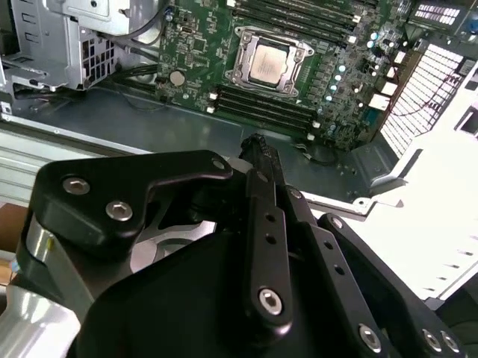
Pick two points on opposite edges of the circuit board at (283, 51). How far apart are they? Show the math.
Real size ≈ 28.6 cm
Endpoints: (167, 21), (383, 77)
Apparent size = √((383 − 167)² + (77 − 21)²) = 223 px
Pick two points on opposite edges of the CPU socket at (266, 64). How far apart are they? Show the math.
Real size ≈ 7.4 cm
Endpoints: (259, 90), (276, 33)
Apparent size = √((276 − 259)² + (90 − 33)²) = 59 px
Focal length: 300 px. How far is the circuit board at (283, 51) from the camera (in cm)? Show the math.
Distance = focal length × real size / apparent size = 300 × 28.6 / 223 = 38.5 cm
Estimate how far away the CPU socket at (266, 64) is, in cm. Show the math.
Distance = focal length × real size / apparent size = 300 × 7.4 / 59 = 37.6 cm
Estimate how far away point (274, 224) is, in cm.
9.3
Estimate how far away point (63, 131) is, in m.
0.301
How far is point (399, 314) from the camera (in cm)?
8.5
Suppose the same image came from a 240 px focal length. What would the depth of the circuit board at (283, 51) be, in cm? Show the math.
Distance = focal length × real size / apparent size = 240 × 28.6 / 223 = 30.8 cm
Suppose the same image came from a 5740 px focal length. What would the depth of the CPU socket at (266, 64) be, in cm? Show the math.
Distance = focal length × real size / apparent size = 5740 × 7.4 / 59 = 719.9 cm
